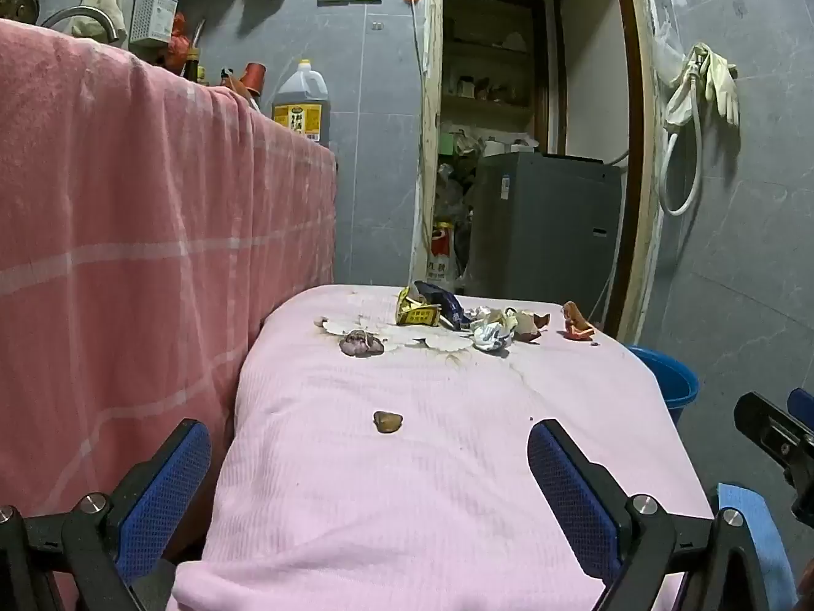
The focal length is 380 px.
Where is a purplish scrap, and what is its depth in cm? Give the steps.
Pixel: (361, 343)
Opposite edges: (339, 343), (382, 343)
Apparent size = 382 - 339 = 43 px
Real size ≈ 4.2 cm
Distance from the camera = focal length * real size / apparent size = 380 * 4.2 / 43 = 37.1 cm
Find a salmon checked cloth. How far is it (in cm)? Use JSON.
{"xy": [57, 239], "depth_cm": 12.7}
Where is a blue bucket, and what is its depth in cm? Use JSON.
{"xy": [668, 380], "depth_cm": 55.6}
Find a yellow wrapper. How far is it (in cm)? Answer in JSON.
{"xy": [416, 311], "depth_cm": 46.8}
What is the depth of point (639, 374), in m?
0.345
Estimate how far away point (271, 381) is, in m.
0.321
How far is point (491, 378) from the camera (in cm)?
32.6
